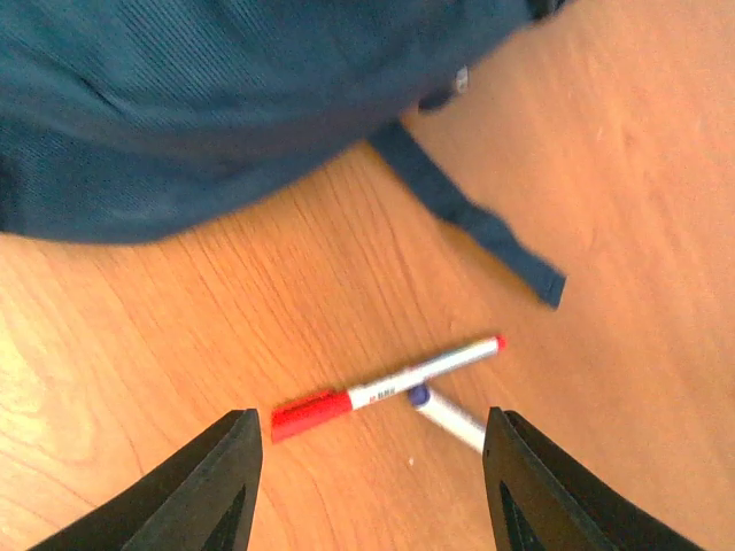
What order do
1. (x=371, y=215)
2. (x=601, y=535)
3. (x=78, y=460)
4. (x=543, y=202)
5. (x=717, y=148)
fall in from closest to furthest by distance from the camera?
(x=601, y=535) → (x=78, y=460) → (x=371, y=215) → (x=543, y=202) → (x=717, y=148)

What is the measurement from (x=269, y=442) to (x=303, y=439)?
0.057ft

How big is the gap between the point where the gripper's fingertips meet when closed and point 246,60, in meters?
0.085

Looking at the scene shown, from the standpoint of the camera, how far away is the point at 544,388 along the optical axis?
285mm

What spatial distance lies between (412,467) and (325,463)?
0.051m

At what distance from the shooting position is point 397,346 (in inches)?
9.69

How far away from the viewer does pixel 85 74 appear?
3.45 inches

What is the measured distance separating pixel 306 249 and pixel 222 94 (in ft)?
0.435

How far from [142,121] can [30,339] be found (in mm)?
139

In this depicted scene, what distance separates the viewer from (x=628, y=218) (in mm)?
318

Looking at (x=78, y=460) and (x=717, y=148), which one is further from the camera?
(x=717, y=148)

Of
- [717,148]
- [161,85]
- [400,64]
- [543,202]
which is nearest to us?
[161,85]

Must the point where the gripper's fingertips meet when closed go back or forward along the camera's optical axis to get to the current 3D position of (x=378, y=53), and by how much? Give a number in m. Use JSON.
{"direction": "forward", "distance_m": 0.021}

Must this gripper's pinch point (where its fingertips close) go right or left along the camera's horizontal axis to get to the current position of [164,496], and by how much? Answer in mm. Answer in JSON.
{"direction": "left", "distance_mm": 28}

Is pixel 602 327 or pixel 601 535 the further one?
pixel 602 327

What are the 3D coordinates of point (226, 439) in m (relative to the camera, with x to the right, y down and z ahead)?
(-0.024, 0.028, 0.075)

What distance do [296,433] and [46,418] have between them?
4.13 inches

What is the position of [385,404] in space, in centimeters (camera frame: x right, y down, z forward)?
(0.9, 7.0, 24.2)

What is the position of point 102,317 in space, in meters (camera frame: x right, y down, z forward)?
(-0.114, 0.018, 0.192)

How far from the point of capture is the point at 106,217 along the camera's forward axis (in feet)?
0.519

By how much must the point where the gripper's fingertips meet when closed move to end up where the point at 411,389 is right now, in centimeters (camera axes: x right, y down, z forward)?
(2.2, 2.8, 14.8)

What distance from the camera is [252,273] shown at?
0.711 feet

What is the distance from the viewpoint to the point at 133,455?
0.195 m

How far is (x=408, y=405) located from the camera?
0.248 meters

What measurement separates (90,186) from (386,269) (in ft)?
0.469

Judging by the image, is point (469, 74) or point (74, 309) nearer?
point (74, 309)

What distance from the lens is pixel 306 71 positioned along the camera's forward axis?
4.12 inches
